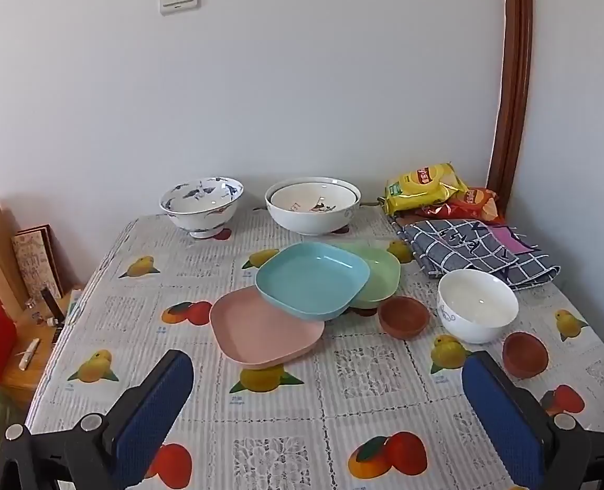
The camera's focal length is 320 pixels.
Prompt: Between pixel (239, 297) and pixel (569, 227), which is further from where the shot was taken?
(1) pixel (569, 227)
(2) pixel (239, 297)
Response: 1

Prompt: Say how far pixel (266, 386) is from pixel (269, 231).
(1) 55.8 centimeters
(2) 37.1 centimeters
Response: 2

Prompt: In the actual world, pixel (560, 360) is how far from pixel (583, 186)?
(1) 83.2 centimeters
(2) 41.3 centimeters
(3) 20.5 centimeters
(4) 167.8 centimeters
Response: 2

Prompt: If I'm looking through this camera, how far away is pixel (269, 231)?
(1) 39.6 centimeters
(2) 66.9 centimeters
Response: 2

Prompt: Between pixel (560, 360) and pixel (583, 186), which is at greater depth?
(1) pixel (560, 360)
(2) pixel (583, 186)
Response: 2

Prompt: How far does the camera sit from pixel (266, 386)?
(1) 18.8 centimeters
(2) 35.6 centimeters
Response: 2

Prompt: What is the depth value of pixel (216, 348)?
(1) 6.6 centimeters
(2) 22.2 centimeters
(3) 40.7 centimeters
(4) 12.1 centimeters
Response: 3

